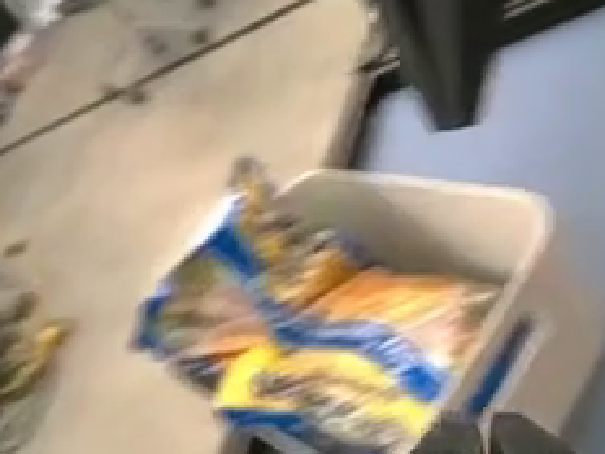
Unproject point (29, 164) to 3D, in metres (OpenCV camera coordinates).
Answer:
(-1.300, -0.291, 4.311)

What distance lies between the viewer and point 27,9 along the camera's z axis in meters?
3.770

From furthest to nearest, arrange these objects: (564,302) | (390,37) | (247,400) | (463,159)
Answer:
(463,159), (247,400), (564,302), (390,37)

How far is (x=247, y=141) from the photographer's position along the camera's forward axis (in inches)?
114.01

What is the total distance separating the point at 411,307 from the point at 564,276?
0.082 meters

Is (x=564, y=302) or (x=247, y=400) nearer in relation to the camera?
(x=564, y=302)

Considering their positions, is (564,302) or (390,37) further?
(564,302)

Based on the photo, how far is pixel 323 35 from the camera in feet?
10.058

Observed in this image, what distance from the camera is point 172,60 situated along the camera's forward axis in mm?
3921

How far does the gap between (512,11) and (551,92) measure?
82mm

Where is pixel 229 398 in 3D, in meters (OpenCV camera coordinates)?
(-0.033, 0.082, 0.403)

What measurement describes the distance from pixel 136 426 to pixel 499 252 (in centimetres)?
199.7

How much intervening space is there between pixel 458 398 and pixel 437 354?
51 mm

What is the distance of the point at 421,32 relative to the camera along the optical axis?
0.217 metres

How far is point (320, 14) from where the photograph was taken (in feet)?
10.519

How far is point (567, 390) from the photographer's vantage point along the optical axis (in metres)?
0.347

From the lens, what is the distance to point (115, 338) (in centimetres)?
262.5

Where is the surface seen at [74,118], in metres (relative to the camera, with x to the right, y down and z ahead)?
(-1.095, -0.522, 4.346)

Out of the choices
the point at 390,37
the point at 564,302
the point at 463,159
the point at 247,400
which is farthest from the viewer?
the point at 463,159

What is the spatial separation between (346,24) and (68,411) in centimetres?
157.4

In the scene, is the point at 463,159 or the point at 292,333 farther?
the point at 463,159

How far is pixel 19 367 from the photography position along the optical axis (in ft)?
9.583

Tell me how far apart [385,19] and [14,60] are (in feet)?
18.467
